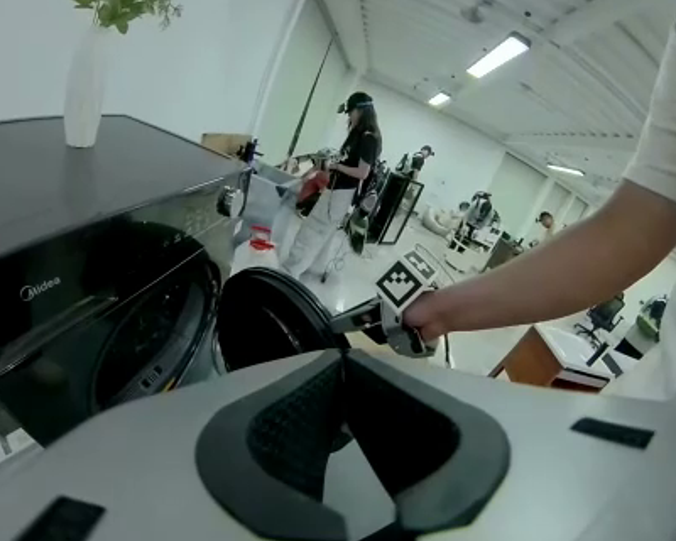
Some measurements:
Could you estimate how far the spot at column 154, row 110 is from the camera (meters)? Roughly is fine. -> Approximately 0.9 meters
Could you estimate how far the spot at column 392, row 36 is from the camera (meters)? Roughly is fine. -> Approximately 2.6 meters
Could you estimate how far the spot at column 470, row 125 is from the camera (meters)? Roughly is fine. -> Approximately 4.0 meters
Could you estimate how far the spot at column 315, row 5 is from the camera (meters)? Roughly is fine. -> Approximately 1.8 meters
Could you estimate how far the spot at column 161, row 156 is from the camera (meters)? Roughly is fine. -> Approximately 0.4 meters
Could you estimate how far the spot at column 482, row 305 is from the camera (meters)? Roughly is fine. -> Approximately 0.3 meters
